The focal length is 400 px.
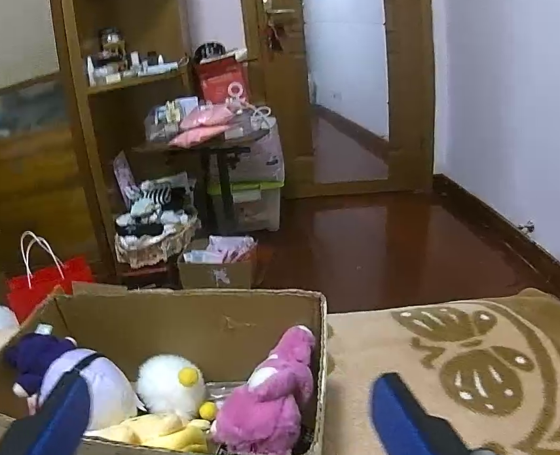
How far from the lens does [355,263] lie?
1.487 metres

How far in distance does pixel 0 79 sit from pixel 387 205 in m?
1.765

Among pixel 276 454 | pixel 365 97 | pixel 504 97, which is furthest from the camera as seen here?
pixel 365 97

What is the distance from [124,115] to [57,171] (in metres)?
0.324

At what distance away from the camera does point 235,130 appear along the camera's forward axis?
115.6 centimetres

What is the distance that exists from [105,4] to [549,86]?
1.593 meters

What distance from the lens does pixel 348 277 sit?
4.582ft

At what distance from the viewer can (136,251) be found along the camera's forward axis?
1.221 meters

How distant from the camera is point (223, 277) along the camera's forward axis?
1.258 m

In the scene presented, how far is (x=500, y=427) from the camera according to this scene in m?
0.273

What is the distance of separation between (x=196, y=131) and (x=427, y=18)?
138.5cm

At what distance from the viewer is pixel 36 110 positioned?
1228 mm

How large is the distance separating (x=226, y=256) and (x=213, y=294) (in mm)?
979

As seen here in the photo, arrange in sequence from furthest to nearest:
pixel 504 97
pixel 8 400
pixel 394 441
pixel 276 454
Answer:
pixel 504 97
pixel 8 400
pixel 276 454
pixel 394 441

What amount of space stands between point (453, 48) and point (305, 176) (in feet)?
3.294

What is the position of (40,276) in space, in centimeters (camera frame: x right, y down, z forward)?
(-59.2, 11.3, 87.7)

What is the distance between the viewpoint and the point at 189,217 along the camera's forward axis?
1.410 metres

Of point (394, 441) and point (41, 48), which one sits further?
point (41, 48)

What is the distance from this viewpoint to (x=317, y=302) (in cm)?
28.8

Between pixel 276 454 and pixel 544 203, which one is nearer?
pixel 276 454

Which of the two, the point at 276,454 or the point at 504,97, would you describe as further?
the point at 504,97

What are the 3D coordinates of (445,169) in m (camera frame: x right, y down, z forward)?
(0.879, -0.316, 2.007)

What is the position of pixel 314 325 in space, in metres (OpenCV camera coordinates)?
(0.026, 0.073, 0.299)
